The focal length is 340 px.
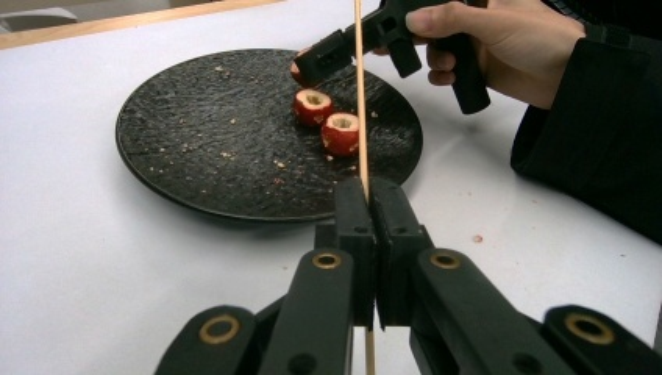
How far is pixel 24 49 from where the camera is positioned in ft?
1.03

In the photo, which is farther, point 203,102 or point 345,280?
point 203,102

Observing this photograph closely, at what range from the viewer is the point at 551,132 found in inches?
8.99

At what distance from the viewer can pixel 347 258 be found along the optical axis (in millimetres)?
72

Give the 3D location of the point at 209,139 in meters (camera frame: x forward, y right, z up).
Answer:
(0.231, -0.083, 0.033)

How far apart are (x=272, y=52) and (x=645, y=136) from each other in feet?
0.94

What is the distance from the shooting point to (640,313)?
0.601 ft

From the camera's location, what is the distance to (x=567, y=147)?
0.23 metres

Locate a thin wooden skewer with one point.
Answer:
[359,86]

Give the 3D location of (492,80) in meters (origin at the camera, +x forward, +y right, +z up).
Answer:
(0.261, 0.125, 0.083)

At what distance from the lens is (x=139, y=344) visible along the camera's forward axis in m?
0.14

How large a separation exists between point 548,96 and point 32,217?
1.082 ft

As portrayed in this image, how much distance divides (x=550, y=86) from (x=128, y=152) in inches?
10.76

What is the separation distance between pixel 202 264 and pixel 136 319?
0.121 ft

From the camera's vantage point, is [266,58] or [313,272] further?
[266,58]

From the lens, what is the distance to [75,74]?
0.959ft

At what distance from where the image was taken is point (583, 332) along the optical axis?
2.21 inches

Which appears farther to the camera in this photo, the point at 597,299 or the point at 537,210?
the point at 537,210
